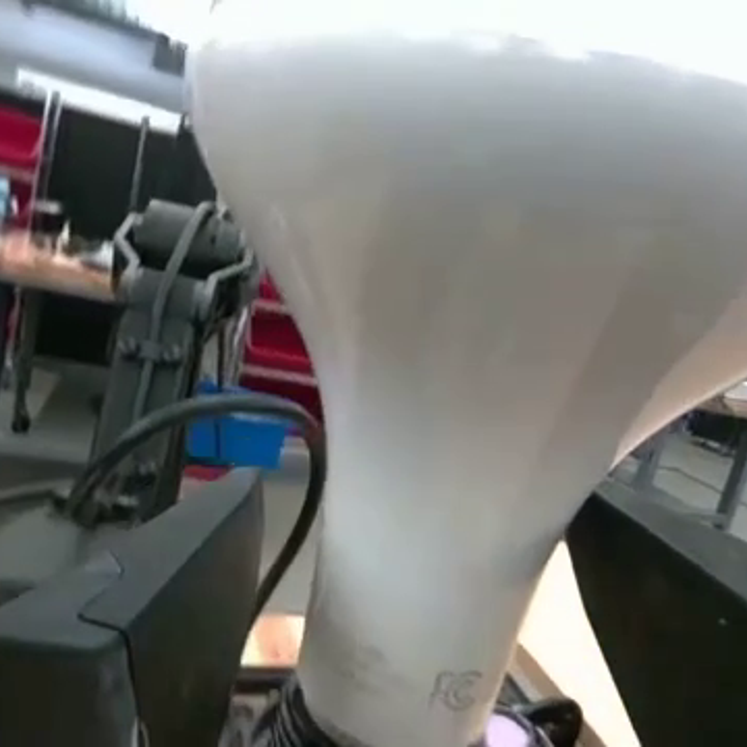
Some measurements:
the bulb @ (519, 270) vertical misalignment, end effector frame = 4.1 centimetres up.
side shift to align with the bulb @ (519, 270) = 0.7 centimetres right.
